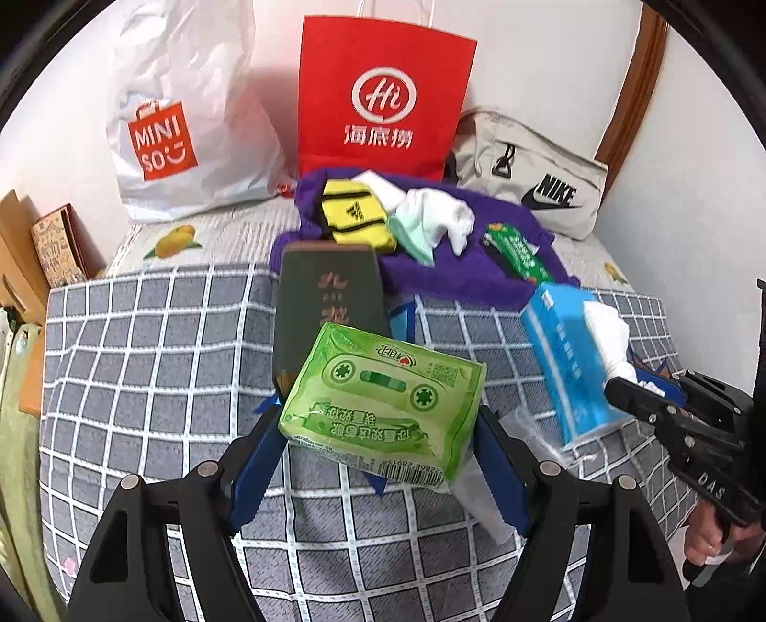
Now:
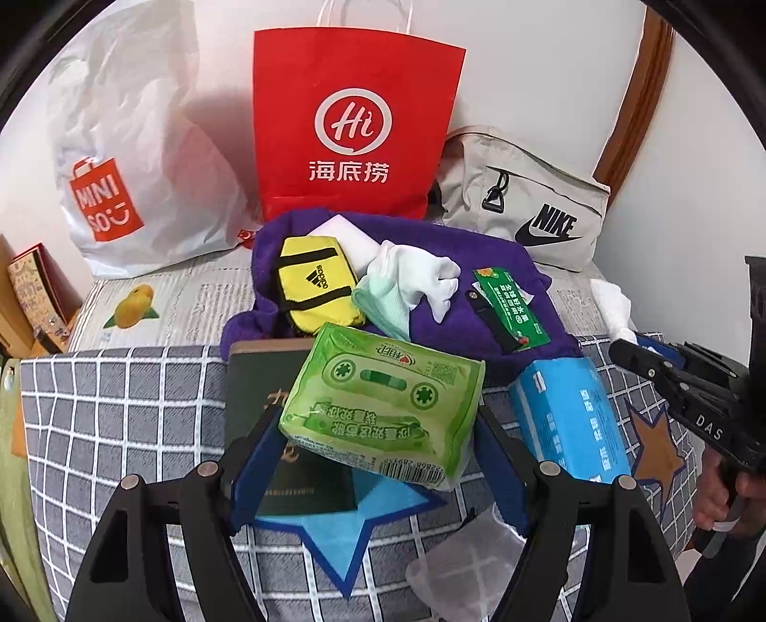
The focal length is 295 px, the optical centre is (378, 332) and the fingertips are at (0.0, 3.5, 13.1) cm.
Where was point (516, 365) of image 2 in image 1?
[527, 289]
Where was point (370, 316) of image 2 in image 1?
[401, 240]
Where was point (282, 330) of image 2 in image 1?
[330, 241]
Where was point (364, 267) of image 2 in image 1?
[393, 209]
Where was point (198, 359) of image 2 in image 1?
[244, 271]
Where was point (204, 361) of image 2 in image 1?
[250, 273]
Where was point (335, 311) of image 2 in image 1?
[372, 235]
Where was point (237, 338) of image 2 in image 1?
[290, 242]
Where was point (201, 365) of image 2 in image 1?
[247, 277]
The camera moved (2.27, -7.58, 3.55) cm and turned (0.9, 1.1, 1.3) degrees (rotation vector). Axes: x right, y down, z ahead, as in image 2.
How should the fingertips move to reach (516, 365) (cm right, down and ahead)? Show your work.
In image 1: (527, 289)
Lens distortion: too large to triangulate
Depth ≈ 25.3 cm
Right of the camera ≈ 13.0 cm
Down from the camera ≈ 3.1 cm
Offset = (right, down, depth) − fingertips = (13.0, 3.1, 25.3) − (0.0, 3.5, 13.1) = (13.0, -0.4, 12.2) cm
Between the fingers? no
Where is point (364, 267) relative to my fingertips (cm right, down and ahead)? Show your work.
In image 1: (393, 209)
Lens distortion: too large to triangulate
Depth ≈ 29.8 cm
Right of the camera = (x − centre x) × depth / focal length = (364 − 378) × 29.8 / 295 = -1.4 cm
Down from the camera = (y − centre y) × depth / focal length = (267 − 332) × 29.8 / 295 = -6.6 cm
Offset = (right, down, depth) − fingertips = (-1.4, -6.6, 29.8) − (0.0, 3.5, 13.1) = (-1.4, -10.1, 16.7) cm
Between the fingers? no
